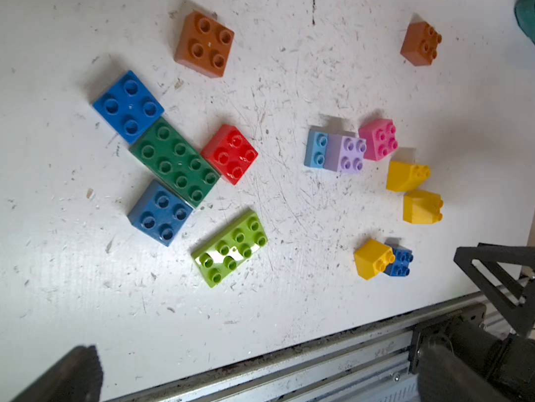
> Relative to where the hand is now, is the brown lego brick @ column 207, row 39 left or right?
left
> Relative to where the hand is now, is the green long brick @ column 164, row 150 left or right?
left
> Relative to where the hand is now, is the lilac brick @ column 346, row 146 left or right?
right
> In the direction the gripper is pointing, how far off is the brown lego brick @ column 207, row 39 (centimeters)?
17.9
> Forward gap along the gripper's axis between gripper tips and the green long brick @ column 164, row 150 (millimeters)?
155
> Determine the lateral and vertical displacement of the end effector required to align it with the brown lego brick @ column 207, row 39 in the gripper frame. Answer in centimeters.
3.6 to the left, 6.4 up
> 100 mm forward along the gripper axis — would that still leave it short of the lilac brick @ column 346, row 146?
yes
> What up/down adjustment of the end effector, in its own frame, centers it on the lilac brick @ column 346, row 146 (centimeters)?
2.3 down
